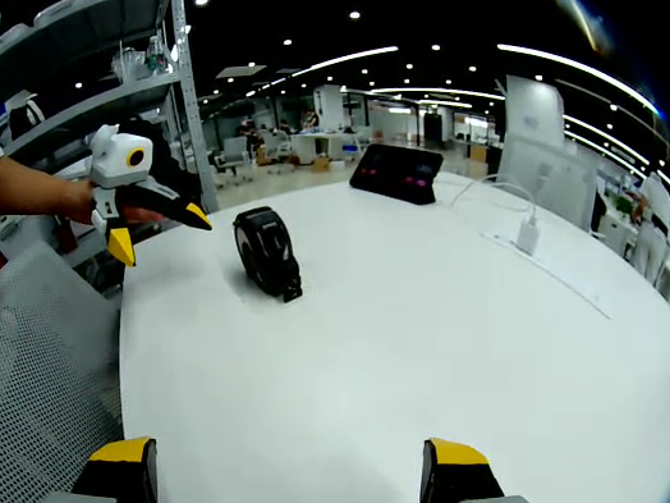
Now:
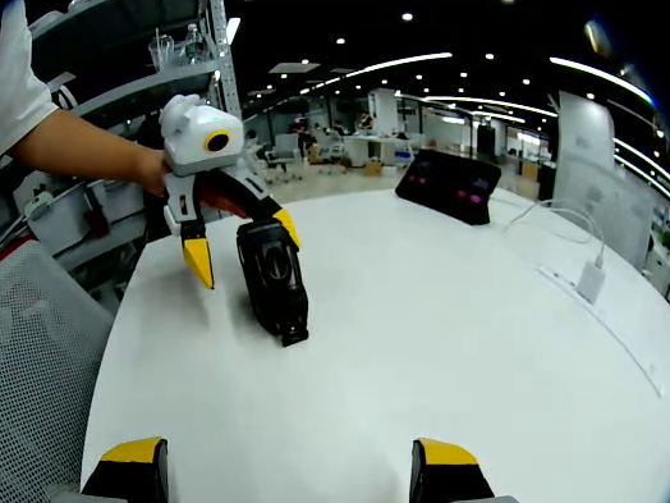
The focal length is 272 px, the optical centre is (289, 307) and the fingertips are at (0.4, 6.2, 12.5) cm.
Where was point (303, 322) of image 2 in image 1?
[298, 282]
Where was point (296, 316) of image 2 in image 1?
[291, 279]
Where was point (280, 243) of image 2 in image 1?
[276, 223]
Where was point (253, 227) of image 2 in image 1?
[250, 214]
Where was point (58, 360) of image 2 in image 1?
[71, 354]
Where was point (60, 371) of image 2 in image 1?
[74, 365]
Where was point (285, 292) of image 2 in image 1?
[281, 261]
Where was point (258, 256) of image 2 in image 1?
[260, 233]
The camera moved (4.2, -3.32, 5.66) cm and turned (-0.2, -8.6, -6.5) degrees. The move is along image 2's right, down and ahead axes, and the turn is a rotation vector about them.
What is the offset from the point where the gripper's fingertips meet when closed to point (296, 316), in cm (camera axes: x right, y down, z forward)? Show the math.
In image 1: (291, 279)
Lens distortion: small
With the camera's turn undone = (291, 279) rotated by (0.2, 8.6, 6.5) degrees = (335, 280)
Disparity in x = 335 - 296 = 39 px
Pixels from centre = 335 - 289 = 46 px
Depth = (focal length * move right - pixels from centre * move ahead) / disparity = (272 * 4.2 - 46 * 5.66) / 39 = (1142.4 - 260.36) / 39 = 882.04 / 39 = 22.6 cm
Right of the camera = (x - centre x) * depth / focal length = (296 - 289) * 22.6 / 272 = 0.6 cm
Down from the camera = (y - centre y) * depth / focal length = (316 - 307) * 22.6 / 272 = 0.7 cm
Offset = (right, down, depth) - fingertips = (0.6, 0.7, 22.6) - (0.4, 6.2, 12.5) = (0.2, -5.5, 10.1) cm
Would closing now pinch that exact spot? no
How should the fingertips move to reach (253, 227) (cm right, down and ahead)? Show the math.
In image 1: (250, 214)
Lens distortion: small
With the camera's turn undone = (250, 214) rotated by (0.2, 8.6, 6.5) degrees = (302, 212)
Disparity in x = 302 - 253 = 49 px
Pixels from centre = 302 - 289 = 13 px
Depth = (focal length * move right - pixels from centre * move ahead) / disparity = (272 * 4.2 - 13 * 5.66) / 49 = (1142.4 - 73.58) / 49 = 1068.82 / 49 = 21.8 cm
Right of the camera ~ -2.9 cm
Down from the camera ~ -6.7 cm
Offset = (right, down, depth) - fingertips = (-2.9, -6.7, 21.8) - (0.4, 6.2, 12.5) = (-3.3, -12.9, 9.3) cm
Would closing now pinch that exact spot? no
